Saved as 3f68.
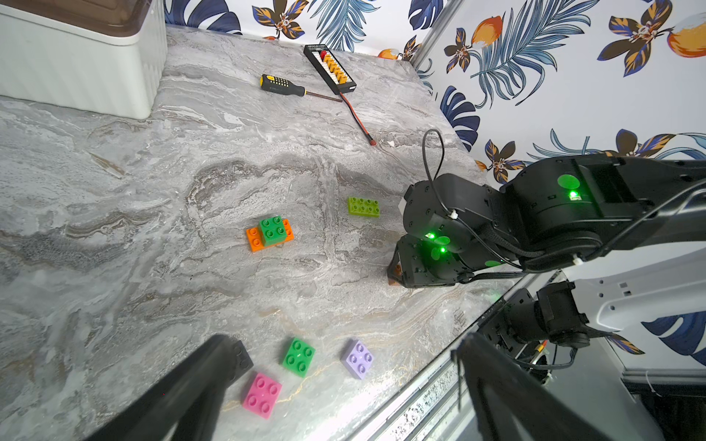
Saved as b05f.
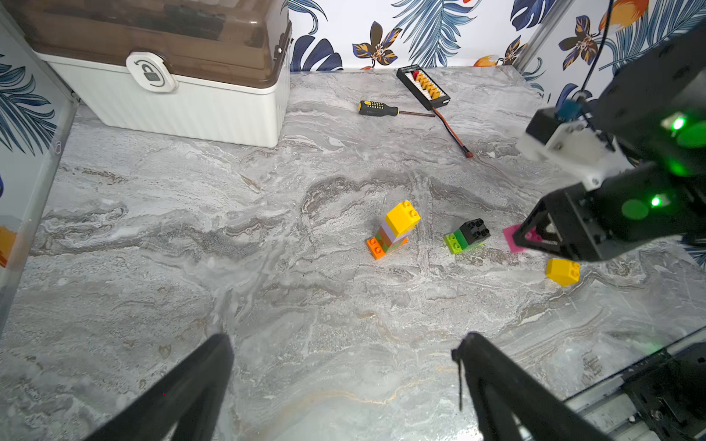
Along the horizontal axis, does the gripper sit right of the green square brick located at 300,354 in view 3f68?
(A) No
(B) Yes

B

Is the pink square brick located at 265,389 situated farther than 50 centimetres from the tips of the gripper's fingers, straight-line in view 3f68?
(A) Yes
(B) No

B

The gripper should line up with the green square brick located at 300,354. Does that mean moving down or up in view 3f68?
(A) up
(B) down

B

